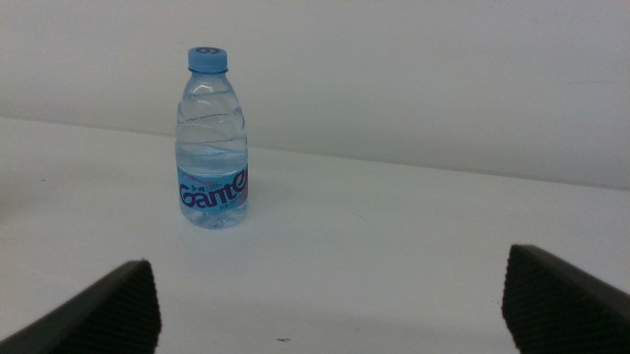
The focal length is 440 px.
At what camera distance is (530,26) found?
549 mm

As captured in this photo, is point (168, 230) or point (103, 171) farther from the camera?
point (103, 171)

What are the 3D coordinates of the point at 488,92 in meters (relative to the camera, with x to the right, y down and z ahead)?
(0.240, -0.115, 0.593)

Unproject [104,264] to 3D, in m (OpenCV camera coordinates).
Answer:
(-0.172, 0.072, 0.378)

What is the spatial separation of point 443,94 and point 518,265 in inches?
20.43

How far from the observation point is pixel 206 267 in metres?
0.386

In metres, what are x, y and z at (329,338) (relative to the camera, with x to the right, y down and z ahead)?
(0.016, 0.119, 0.332)

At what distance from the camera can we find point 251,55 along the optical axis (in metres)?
0.599

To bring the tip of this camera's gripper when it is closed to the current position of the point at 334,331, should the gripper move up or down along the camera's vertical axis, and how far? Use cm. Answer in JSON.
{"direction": "down", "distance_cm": 8.4}

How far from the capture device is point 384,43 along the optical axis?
57.5cm

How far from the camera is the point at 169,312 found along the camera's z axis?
338 mm

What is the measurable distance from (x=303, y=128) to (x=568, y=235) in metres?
0.355

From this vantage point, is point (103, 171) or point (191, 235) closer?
point (191, 235)

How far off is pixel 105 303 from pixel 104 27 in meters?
0.596

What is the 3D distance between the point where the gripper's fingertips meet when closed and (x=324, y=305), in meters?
0.252

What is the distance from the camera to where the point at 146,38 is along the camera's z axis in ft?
1.972

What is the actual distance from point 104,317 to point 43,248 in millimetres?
344

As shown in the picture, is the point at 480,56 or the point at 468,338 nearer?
the point at 468,338

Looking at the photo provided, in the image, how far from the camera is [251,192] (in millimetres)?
505

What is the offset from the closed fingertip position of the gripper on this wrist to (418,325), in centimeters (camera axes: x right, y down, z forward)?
(8.0, 8.4, 23.5)

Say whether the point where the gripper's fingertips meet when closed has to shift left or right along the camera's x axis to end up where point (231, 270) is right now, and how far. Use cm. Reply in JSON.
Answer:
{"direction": "left", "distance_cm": 7.3}

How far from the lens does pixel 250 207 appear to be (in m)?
0.476

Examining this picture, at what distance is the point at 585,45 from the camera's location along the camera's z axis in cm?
55.4

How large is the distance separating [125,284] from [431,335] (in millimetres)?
294

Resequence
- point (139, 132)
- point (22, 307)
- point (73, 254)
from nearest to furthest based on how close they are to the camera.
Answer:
1. point (22, 307)
2. point (73, 254)
3. point (139, 132)

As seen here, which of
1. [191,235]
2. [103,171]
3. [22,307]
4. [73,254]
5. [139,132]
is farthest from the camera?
[139,132]

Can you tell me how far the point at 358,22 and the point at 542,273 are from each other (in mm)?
512
